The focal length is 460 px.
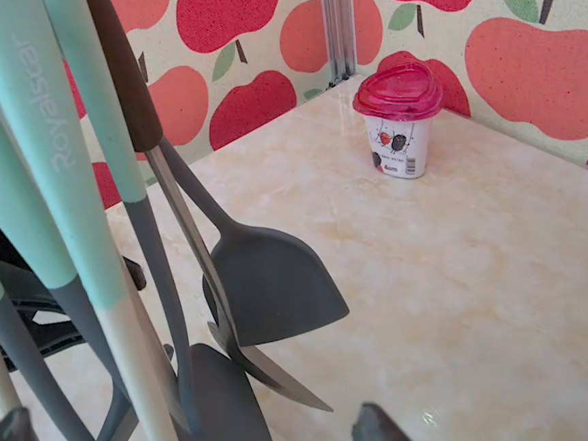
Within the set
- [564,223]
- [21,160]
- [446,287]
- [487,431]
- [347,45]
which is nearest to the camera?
[21,160]

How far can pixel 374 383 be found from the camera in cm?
43.8

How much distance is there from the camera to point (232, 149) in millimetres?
728

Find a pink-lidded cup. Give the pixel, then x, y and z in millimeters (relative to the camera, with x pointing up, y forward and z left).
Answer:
(396,117), at (110, 544, -108)

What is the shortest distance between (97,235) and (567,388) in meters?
0.413

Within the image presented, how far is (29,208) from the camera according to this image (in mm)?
116

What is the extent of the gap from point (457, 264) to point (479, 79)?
0.933 feet

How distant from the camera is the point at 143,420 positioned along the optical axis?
0.154m

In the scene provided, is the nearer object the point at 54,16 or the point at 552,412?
the point at 54,16

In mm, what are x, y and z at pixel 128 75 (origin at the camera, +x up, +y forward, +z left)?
(53, 164, 64)

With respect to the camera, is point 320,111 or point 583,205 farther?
point 320,111

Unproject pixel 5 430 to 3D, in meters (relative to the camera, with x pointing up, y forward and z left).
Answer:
(-0.037, 0.080, 0.054)

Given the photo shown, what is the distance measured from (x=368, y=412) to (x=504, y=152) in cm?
58.3

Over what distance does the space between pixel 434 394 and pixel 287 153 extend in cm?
37.2

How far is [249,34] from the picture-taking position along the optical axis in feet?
2.438

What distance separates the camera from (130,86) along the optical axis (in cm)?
16.8

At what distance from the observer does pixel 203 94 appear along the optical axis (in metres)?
0.744

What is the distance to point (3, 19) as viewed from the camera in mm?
89
